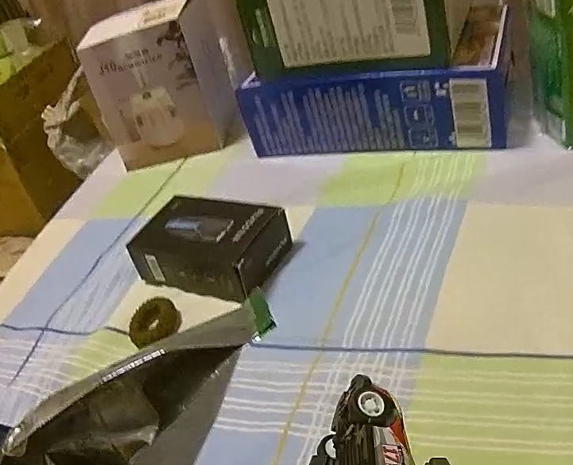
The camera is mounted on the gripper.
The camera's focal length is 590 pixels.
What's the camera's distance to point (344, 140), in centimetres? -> 62.9 cm
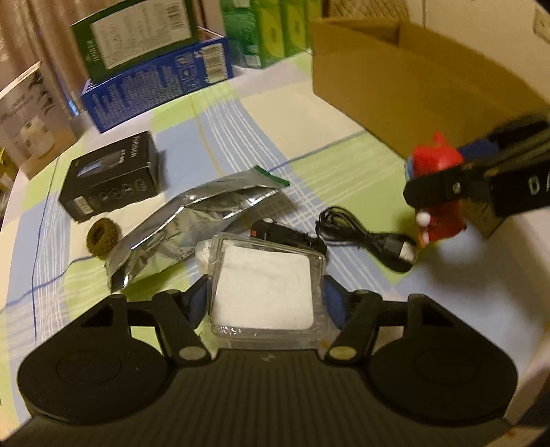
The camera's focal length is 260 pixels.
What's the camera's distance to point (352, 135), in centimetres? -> 31.3 cm
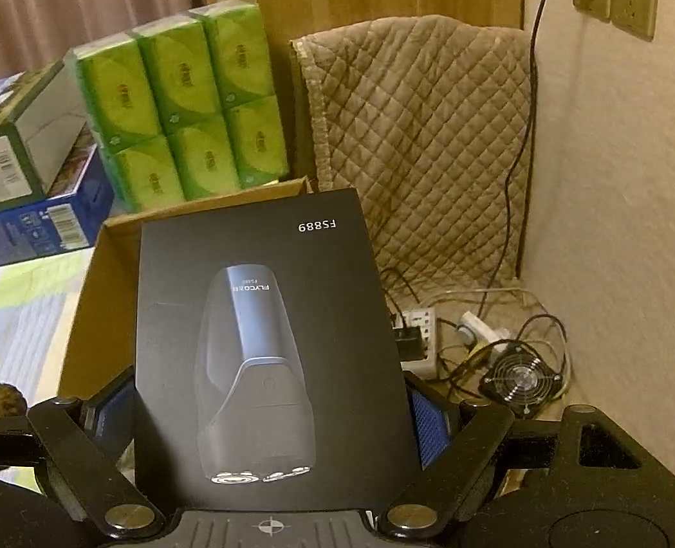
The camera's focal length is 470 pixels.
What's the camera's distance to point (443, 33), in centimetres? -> 67.5 cm
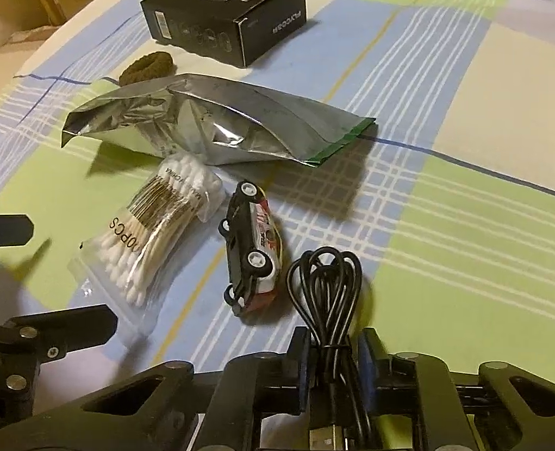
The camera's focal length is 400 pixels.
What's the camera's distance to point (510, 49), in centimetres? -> 26.2 cm
